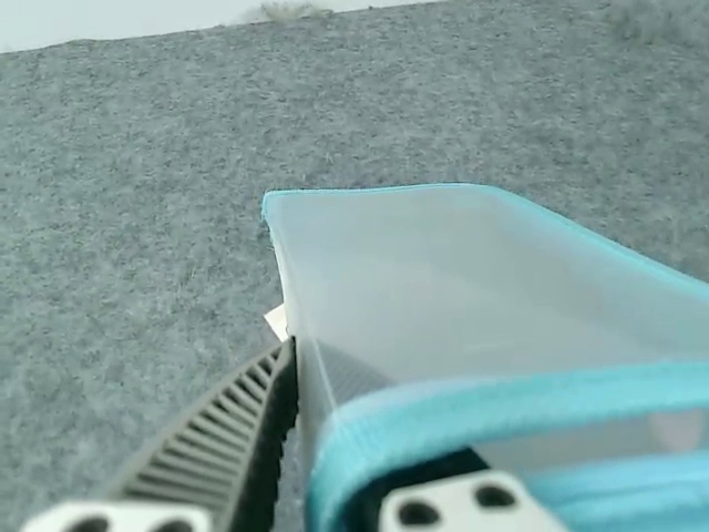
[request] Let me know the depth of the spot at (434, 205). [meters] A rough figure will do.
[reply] The depth is 0.27 meters.
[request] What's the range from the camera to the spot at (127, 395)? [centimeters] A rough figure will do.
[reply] Depth: 23 centimeters.
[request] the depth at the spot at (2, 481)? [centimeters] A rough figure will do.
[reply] It's about 21 centimeters away.
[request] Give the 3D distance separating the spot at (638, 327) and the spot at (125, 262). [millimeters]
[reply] That's roughly 255 millimeters.
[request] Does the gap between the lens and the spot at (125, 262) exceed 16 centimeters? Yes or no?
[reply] yes
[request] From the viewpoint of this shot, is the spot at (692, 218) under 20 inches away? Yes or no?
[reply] yes
